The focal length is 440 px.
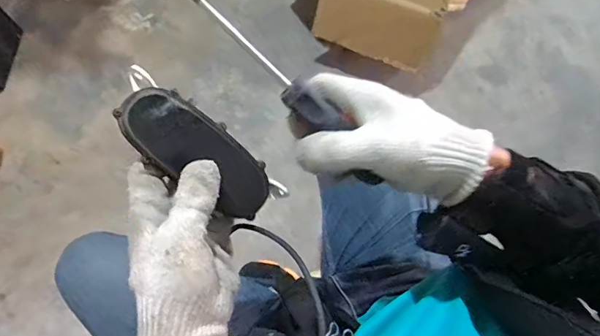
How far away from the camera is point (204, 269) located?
1.009ft

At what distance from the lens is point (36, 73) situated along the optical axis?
116.6 cm

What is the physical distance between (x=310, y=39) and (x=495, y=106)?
53.6 cm

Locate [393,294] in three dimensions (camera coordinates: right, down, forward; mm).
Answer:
(91, 123, 425)

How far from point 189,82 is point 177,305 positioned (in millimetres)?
943

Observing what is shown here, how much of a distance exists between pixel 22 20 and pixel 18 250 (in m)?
0.61

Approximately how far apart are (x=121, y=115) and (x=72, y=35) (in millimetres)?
1062

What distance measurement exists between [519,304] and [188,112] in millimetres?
307

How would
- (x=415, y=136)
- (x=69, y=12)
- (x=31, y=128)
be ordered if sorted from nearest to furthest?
(x=415, y=136) → (x=31, y=128) → (x=69, y=12)

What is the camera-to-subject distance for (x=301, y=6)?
1227mm

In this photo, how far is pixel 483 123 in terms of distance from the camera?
3.692 feet

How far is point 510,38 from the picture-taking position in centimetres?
116.4

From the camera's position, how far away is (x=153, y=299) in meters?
0.30

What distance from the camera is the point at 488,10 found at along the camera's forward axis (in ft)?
3.85

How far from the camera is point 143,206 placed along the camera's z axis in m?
0.33

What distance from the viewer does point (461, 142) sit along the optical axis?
31.8cm

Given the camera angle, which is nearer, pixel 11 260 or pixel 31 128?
pixel 11 260

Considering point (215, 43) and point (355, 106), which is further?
point (215, 43)

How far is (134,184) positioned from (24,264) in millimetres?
823

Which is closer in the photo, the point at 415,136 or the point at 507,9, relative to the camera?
the point at 415,136

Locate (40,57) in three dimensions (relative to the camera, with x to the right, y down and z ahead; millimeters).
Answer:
(-675, -289, 1195)

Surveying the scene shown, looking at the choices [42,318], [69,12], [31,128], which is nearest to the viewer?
[42,318]

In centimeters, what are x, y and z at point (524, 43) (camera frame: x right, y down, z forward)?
(60.0, -33.3, 116.0)
